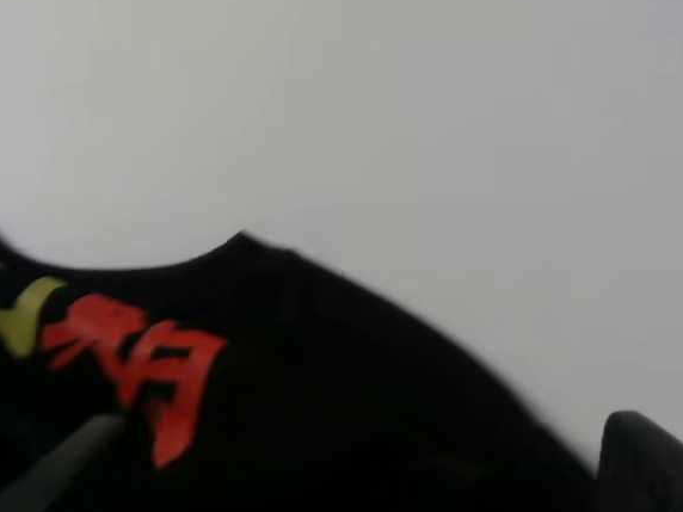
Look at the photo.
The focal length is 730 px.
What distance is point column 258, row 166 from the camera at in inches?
11.0
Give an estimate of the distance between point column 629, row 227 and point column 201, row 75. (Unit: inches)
6.9
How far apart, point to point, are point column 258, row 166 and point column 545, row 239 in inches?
4.4
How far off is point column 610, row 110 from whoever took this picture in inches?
11.2
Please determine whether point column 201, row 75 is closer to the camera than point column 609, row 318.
No.
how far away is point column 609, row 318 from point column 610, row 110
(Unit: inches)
3.3
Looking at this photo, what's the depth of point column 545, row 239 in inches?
10.5
